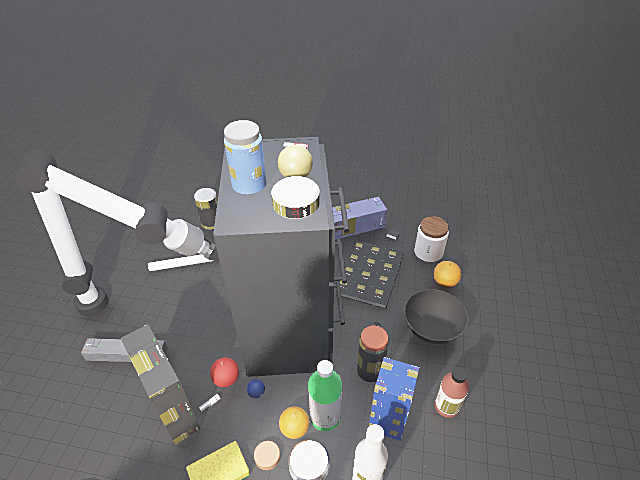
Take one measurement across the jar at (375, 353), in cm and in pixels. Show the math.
Physical span ≈ 6.2 cm
Edge pixels: (358, 352), (386, 355)
Span in pixels = sqrt((386 - 358)^2 + (355 - 352)^2) = 28 px
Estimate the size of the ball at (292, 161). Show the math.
Physical span ≈ 6.3 cm
Edge pixels: (278, 161), (312, 161)
Span in pixels = 312 - 278 = 34 px
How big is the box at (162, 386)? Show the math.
Physical span ≈ 26.2 cm
Edge pixels: (135, 330), (187, 436)
Span in pixels = sqrt((187 - 135)^2 + (436 - 330)^2) = 118 px
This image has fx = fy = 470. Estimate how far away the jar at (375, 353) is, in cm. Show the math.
Distance from the camera = focal length * physical span / span in pixels = 470 * 6.2 / 28 = 104.1 cm
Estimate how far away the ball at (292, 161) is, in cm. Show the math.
Distance from the camera = focal length * physical span / span in pixels = 470 * 6.3 / 34 = 87.1 cm
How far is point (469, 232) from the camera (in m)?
1.489
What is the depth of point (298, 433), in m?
1.004
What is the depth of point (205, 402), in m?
1.086
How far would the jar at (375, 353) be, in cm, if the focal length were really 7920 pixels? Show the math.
Distance from the camera = focal length * physical span / span in pixels = 7920 * 6.2 / 28 = 1753.7 cm
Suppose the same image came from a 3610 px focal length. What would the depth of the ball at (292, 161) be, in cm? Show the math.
Distance from the camera = focal length * physical span / span in pixels = 3610 * 6.3 / 34 = 668.9 cm
